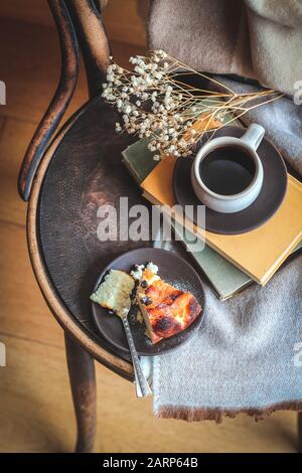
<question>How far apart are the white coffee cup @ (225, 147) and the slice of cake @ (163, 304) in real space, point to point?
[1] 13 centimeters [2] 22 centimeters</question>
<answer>2</answer>
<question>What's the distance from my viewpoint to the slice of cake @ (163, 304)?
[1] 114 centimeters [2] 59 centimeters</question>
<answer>1</answer>
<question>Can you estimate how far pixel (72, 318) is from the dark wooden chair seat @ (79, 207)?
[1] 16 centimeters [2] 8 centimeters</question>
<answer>1</answer>
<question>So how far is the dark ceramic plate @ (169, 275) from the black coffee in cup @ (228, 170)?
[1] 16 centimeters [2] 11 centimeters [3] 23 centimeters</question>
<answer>1</answer>
